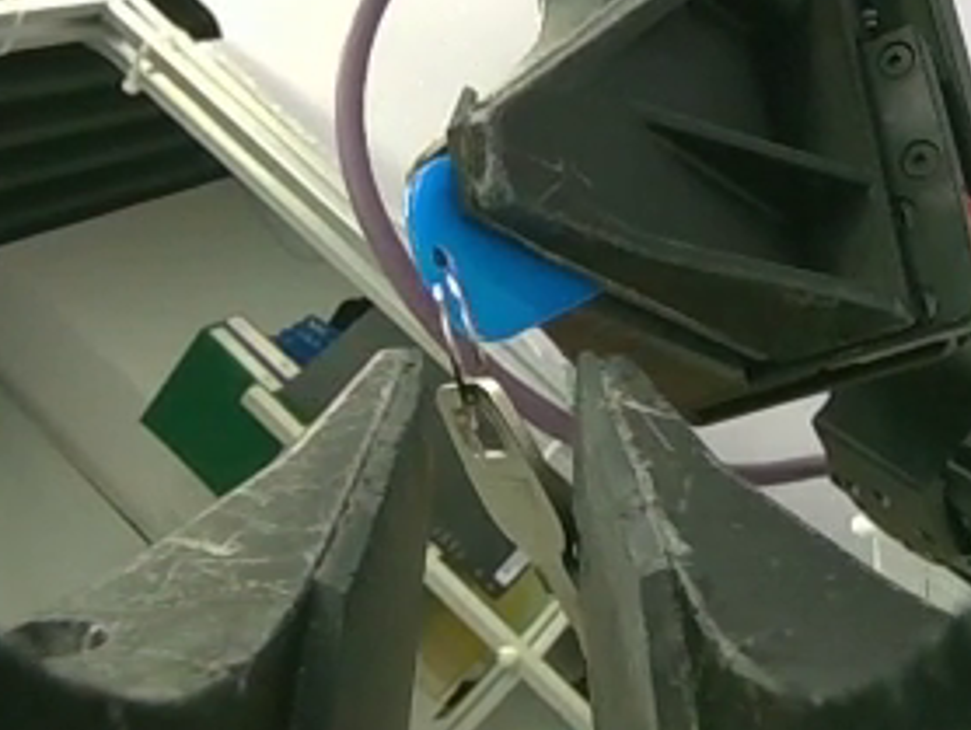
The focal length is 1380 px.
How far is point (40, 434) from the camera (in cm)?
414.0
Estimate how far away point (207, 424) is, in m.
3.628
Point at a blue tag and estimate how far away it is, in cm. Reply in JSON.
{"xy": [515, 288], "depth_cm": 16.1}
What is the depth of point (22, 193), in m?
4.235
